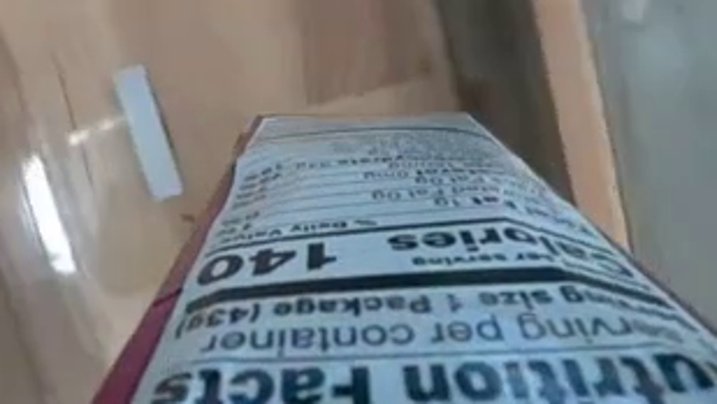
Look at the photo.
- Let me know the depth of the point at x=349, y=1. [centimeters] Answer in a sentence.
- The depth is 23.0 centimeters.
- Let me know the depth of the point at x=616, y=179. [centimeters] Answer in a sentence.
- The depth is 23.3 centimeters.
- Let me know the depth of the point at x=216, y=275. [centimeters] Answer in a sentence.
- The depth is 8.0 centimeters.
- Let me know the depth of the point at x=590, y=261. [centimeters] Answer in a sentence.
- The depth is 8.2 centimeters.
- Let me know the depth of the point at x=26, y=312. [centimeters] Answer in a sentence.
- The depth is 22.0 centimeters.
- Let me know the depth of the point at x=421, y=17. [centimeters] Answer in a sentence.
- The depth is 23.3 centimeters.
